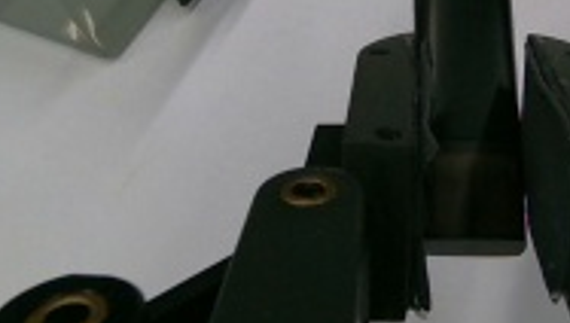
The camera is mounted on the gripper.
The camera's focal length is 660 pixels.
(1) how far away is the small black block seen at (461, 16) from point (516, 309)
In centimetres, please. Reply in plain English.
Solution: Point (516, 309) and the small black block seen at (461, 16) are 7.3 centimeters apart.
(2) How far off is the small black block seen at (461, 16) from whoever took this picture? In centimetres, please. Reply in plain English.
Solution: Looking through the camera, the small black block seen at (461, 16) is about 10.0 centimeters away.
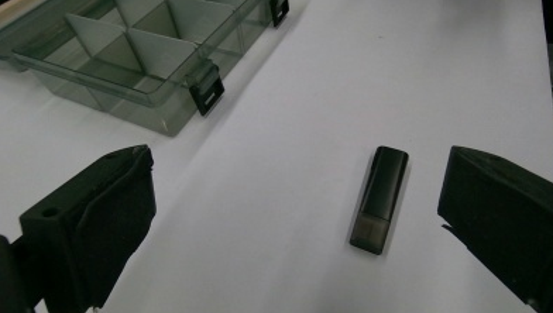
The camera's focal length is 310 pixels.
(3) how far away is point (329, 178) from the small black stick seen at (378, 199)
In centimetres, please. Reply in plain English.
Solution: The small black stick seen at (378, 199) and point (329, 178) are 3.1 centimeters apart.
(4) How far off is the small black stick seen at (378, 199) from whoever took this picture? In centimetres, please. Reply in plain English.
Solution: Looking through the camera, the small black stick seen at (378, 199) is about 16.1 centimeters away.
